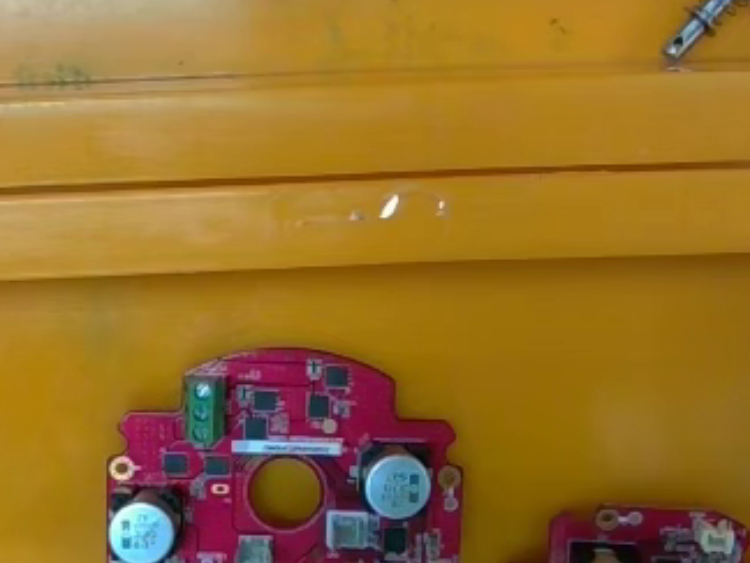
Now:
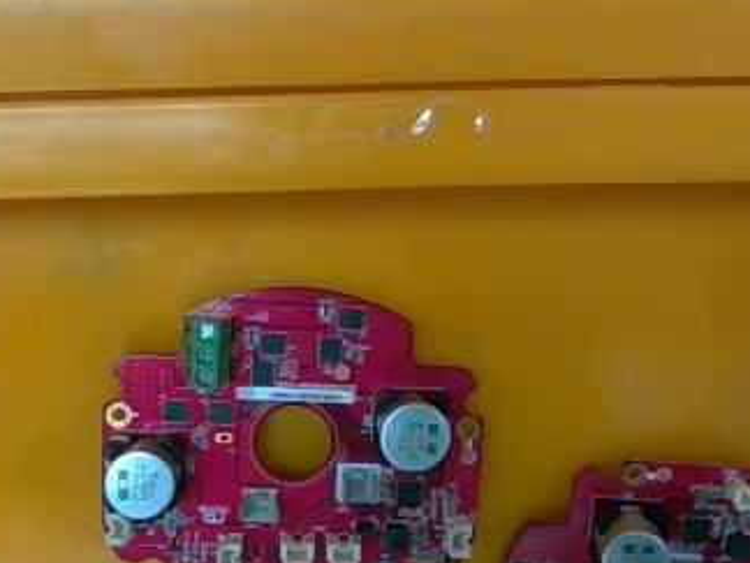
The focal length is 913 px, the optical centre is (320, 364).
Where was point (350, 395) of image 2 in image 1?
[338, 447]
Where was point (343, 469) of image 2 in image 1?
[333, 516]
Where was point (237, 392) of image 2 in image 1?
[232, 446]
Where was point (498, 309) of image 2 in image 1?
[475, 365]
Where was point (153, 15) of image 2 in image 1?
[149, 118]
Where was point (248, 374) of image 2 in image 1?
[242, 429]
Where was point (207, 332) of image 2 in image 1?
[203, 391]
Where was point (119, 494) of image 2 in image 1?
[122, 543]
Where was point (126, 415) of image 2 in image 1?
[128, 469]
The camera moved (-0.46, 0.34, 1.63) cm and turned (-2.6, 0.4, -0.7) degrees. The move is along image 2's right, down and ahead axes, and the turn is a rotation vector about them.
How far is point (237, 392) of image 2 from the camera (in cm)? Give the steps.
In image 1: (232, 446)
Lens distortion: small
With the camera's turn undone = (232, 446) rotated by (2.6, -0.4, 0.7) degrees = (225, 403)
Parallax in x = 225 - 237 = -12 px
Pixels from centre = 225 - 320 = -95 px
Depth = (focal length × move right - pixels from centre × move ahead) / parallax = (913 × (-0.46) - (-95) × 1.63) / (-12) = (-419.98 - (-154.85)) / (-12) = -265.13 / (-12) = 22.1 cm
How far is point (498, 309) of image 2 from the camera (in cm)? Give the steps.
In image 1: (475, 365)
Lens distortion: small
With the camera's turn undone = (475, 365) rotated by (2.6, -0.4, 0.7) degrees = (469, 325)
Parallax in x = 469 - 498 = -29 px
Pixels from centre = 469 - 320 = 149 px
Depth = (focal length × move right - pixels from centre × move ahead) / parallax = (913 × (-0.46) - 149 × 1.63) / (-29) = (-419.98 - 242.87) / (-29) = -662.85 / (-29) = 22.9 cm
